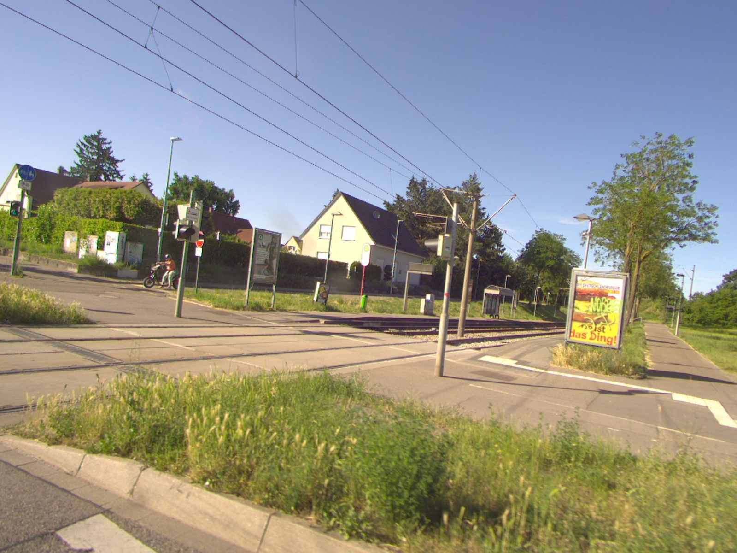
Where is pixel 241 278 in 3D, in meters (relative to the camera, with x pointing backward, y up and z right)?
(-29.60, -0.11, -8.09)

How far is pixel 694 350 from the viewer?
21663mm

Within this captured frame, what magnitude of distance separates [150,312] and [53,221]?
19.1 m

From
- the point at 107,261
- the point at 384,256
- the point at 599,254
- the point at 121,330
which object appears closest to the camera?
the point at 121,330

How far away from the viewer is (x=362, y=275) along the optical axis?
43156mm

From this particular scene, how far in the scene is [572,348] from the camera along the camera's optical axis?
1215 centimetres

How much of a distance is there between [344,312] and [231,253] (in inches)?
456

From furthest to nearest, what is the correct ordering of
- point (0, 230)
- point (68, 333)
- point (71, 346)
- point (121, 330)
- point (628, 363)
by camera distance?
point (0, 230) > point (628, 363) > point (121, 330) > point (68, 333) > point (71, 346)

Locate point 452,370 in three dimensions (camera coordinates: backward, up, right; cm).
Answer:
(-1000, -201, 187)

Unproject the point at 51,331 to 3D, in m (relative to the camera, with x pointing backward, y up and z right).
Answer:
(-8.78, -1.00, -5.89)

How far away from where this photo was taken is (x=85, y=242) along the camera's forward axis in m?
25.4

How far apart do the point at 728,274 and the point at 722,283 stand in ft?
6.03

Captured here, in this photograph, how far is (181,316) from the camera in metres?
13.4

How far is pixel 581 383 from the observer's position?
1020cm

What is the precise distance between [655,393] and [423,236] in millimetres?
58185

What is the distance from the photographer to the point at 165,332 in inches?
409

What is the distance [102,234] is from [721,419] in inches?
1067

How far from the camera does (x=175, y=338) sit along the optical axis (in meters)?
9.91

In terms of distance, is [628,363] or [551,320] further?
[551,320]

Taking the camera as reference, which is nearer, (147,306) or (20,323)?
(20,323)

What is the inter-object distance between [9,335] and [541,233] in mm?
71564

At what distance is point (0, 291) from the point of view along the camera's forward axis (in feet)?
29.9
